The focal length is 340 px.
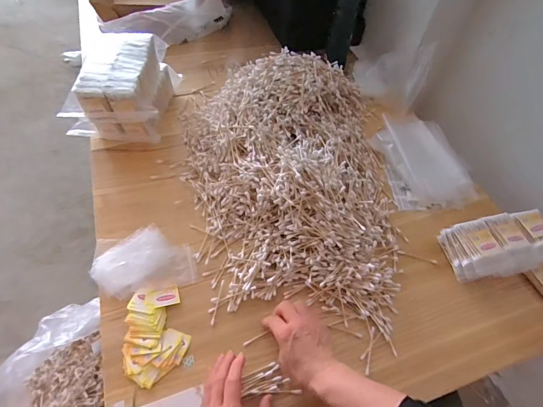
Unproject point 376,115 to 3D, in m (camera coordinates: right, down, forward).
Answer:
(0.241, -0.201, 0.772)

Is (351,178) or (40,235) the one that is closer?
(351,178)

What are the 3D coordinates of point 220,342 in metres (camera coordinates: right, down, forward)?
(-0.074, 0.202, 0.490)

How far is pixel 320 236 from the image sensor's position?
21.31 inches

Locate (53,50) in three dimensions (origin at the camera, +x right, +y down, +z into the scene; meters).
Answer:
(-1.162, -0.816, 1.796)

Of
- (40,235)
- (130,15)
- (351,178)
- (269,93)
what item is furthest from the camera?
(40,235)

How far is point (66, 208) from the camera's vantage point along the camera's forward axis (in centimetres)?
118.8

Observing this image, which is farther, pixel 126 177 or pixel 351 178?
pixel 126 177

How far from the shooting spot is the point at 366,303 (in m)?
0.513

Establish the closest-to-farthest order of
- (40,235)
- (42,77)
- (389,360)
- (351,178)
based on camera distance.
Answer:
(389,360) < (351,178) < (40,235) < (42,77)

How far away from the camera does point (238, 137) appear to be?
0.624 metres

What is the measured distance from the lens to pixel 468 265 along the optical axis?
50.9 centimetres

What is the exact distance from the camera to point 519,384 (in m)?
0.737

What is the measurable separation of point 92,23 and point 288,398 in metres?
1.105

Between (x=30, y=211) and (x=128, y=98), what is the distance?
800 millimetres

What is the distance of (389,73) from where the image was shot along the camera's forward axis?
792mm

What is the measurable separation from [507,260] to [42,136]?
169.6cm

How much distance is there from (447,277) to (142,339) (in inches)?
18.88

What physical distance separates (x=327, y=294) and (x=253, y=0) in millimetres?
968

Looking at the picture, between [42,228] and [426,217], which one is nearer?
[426,217]

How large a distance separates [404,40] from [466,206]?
43.9 centimetres

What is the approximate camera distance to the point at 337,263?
540 mm

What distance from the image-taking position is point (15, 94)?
148.3cm
